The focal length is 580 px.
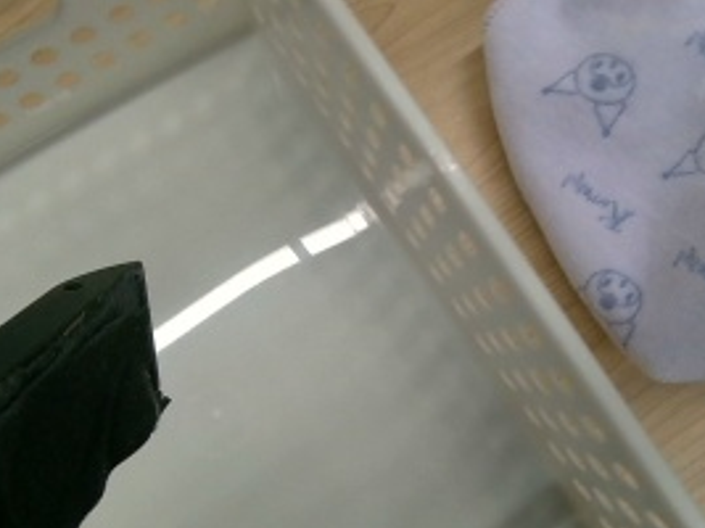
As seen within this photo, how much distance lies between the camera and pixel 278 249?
22.8cm

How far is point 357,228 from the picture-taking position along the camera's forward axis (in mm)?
229

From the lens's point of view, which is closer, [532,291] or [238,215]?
[532,291]

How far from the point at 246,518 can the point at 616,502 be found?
5.07 inches

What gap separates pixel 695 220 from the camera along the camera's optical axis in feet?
0.592

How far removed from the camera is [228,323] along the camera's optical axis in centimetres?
22.3

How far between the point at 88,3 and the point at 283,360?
13.9cm

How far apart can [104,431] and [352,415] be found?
15.0 cm

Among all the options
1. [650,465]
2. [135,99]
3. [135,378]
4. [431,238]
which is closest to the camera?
[135,378]

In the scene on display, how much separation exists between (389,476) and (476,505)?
0.035 metres

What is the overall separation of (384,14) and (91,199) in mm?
142

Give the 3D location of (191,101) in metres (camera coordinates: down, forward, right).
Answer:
(-0.066, 0.237, -0.065)

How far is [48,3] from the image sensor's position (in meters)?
0.243

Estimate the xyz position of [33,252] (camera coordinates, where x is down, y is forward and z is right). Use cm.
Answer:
(-0.5, 22.9, -12.5)

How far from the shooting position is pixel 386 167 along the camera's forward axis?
188 millimetres

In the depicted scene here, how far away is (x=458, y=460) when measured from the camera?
8.45 inches

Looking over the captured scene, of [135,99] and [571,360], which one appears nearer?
[571,360]

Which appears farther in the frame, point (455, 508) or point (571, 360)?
point (455, 508)

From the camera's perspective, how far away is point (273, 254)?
0.227 m

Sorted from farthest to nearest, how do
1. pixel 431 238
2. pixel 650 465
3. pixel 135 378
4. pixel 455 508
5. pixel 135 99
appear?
pixel 135 99 > pixel 455 508 > pixel 431 238 > pixel 650 465 > pixel 135 378

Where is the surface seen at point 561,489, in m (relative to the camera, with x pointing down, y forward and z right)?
(0.086, 0.212, 0.079)

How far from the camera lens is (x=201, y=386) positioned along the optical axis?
0.220m

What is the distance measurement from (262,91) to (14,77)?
8.7 centimetres
